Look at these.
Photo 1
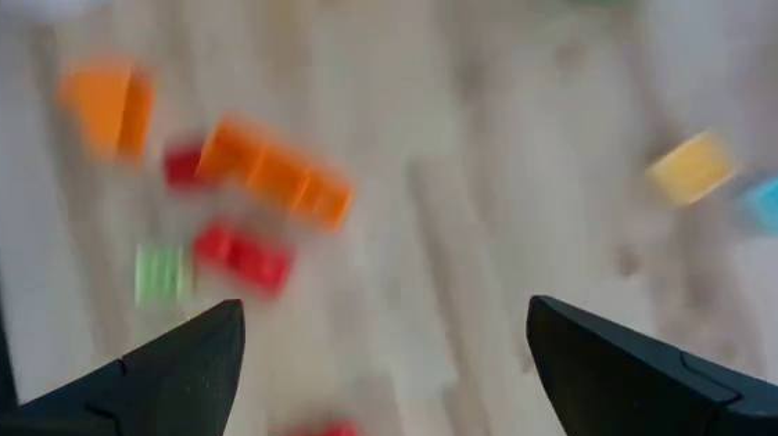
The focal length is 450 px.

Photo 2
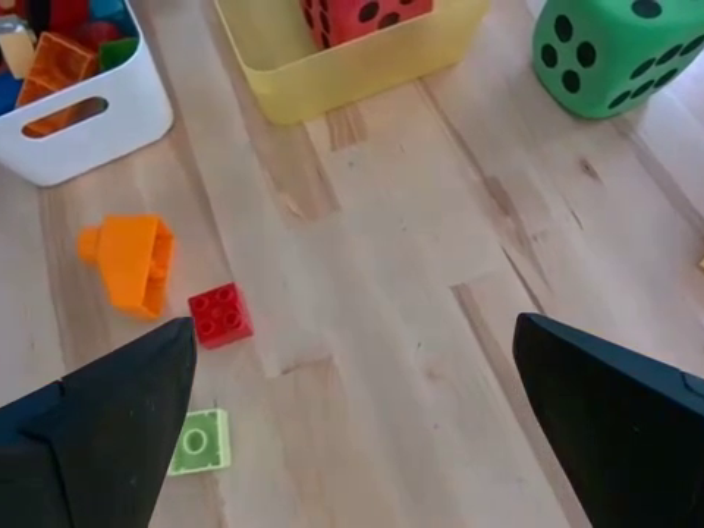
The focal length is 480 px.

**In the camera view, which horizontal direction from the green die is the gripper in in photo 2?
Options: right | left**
left

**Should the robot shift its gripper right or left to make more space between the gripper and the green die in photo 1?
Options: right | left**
right

